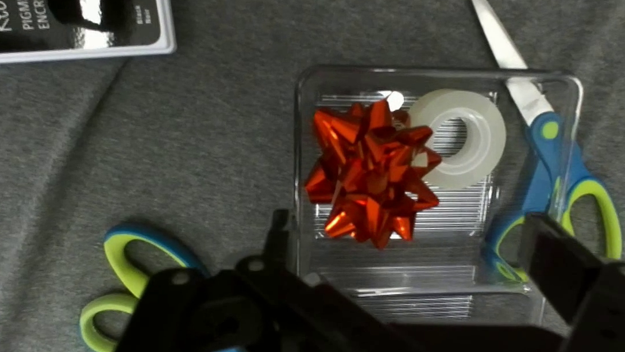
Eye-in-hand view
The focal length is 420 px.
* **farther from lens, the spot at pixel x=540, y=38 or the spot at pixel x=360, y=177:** The spot at pixel x=540, y=38.
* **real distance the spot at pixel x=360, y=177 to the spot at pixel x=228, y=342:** 3 in.
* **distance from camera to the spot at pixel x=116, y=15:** 8 in.
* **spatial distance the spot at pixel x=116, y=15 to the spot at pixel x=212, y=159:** 3 in.
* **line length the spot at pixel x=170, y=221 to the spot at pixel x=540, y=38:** 9 in.
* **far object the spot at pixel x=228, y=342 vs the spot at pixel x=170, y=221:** The spot at pixel x=170, y=221.
